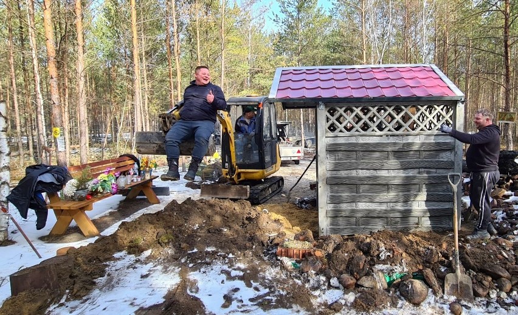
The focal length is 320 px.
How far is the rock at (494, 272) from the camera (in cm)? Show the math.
Edges: (483, 264), (509, 279)
True size ≈ 30.2 cm
Apparent size = √((509 - 483)² + (279 - 264)²) = 30 px
Distance = focal length × true size / apparent size = 320 × 30.2 / 30 = 322.1 cm
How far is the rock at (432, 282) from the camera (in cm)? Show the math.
Edges: (424, 268), (440, 296)
True size ≈ 32.3 cm
Apparent size = √((440 - 424)² + (296 - 268)²) = 32 px
Distance = focal length × true size / apparent size = 320 × 32.3 / 32 = 323.0 cm
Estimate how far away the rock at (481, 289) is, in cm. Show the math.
Edges: (472, 290), (488, 290)
True size ≈ 14.9 cm
Apparent size = 488 - 472 = 16 px
Distance = focal length × true size / apparent size = 320 × 14.9 / 16 = 298.0 cm
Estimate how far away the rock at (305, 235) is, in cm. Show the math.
Edges: (294, 236), (314, 239)
True size ≈ 27.3 cm
Apparent size = √((314 - 294)² + (239 - 236)²) = 20 px
Distance = focal length × true size / apparent size = 320 × 27.3 / 20 = 436.8 cm
